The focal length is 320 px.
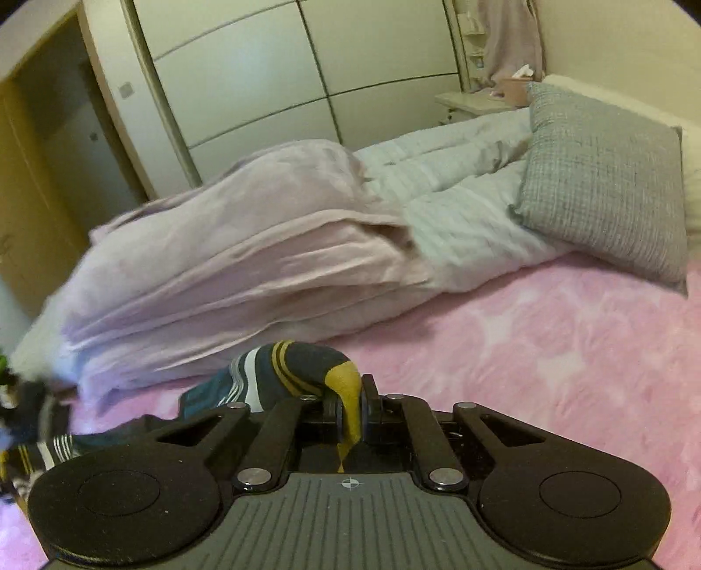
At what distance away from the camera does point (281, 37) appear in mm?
1328

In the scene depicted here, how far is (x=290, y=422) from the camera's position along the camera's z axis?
0.267 ft

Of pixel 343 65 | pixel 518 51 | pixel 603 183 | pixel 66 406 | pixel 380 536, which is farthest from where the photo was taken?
pixel 343 65

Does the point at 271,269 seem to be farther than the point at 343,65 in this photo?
No

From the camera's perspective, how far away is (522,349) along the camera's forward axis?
0.386m

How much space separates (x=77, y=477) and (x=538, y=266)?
0.595 m

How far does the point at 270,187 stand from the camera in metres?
0.400

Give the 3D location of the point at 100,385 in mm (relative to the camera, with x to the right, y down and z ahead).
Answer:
(-495, 171, 551)

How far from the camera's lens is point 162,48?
1272 millimetres

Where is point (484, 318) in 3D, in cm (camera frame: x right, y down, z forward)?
(21.8, 2.0, 44.4)

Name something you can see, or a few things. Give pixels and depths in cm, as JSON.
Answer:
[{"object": "pillow", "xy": [605, 184], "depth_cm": 36.2}, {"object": "duvet", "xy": [228, 263], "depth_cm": 42.6}]

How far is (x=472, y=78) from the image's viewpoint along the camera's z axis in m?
1.326

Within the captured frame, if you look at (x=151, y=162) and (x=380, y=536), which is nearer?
(x=380, y=536)

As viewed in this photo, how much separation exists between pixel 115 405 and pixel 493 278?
72.3 cm

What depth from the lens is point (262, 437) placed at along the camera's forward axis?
0.239 ft

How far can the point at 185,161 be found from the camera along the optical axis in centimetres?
171.6

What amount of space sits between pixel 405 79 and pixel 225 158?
1.139 metres

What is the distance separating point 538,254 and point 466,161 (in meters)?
0.254
